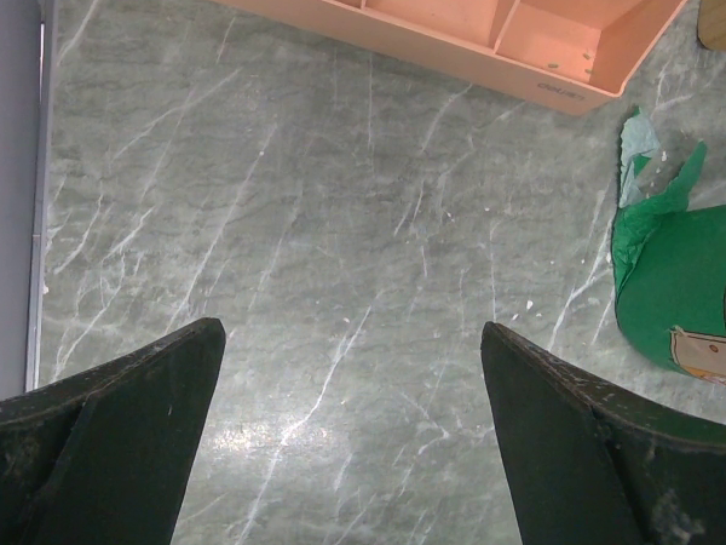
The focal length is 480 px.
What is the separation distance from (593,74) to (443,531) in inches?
12.94

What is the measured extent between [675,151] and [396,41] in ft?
0.708

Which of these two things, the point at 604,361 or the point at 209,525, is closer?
the point at 209,525

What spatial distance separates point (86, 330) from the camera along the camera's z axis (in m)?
0.292

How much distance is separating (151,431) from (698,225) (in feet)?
1.057

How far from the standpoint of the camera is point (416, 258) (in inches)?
12.38

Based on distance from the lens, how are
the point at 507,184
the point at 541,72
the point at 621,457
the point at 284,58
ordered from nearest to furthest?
the point at 621,457, the point at 541,72, the point at 284,58, the point at 507,184

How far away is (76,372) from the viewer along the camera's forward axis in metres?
0.291

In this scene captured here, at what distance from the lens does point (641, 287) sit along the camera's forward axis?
1.025 ft

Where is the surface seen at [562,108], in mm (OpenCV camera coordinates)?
(135, -111, 317)

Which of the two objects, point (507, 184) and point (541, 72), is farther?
point (507, 184)

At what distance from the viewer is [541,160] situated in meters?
0.322

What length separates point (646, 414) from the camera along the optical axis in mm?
75

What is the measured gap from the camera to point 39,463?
69 millimetres

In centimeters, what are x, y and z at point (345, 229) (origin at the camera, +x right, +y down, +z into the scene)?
(-1.1, -2.8, 30.8)

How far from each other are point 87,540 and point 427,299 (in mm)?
253

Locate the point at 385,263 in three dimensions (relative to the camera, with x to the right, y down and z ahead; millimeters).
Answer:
(15, -6, 312)

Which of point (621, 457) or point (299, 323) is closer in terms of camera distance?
point (621, 457)

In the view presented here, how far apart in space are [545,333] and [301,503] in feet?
0.659

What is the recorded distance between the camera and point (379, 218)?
1.019 ft

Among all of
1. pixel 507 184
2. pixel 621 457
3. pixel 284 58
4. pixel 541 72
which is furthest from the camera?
pixel 507 184

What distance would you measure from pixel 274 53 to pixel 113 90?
10.0 cm

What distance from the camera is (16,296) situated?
0.995 feet
